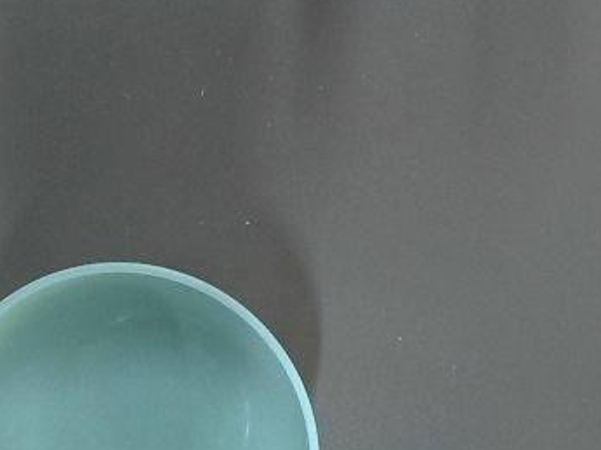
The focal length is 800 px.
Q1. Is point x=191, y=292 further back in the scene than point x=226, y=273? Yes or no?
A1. no

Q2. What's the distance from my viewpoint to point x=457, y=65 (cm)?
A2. 31.4 cm

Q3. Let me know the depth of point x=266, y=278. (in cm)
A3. 32.5 cm

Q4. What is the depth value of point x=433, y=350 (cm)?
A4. 32.4 cm

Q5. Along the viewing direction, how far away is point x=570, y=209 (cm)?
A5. 31.7 cm

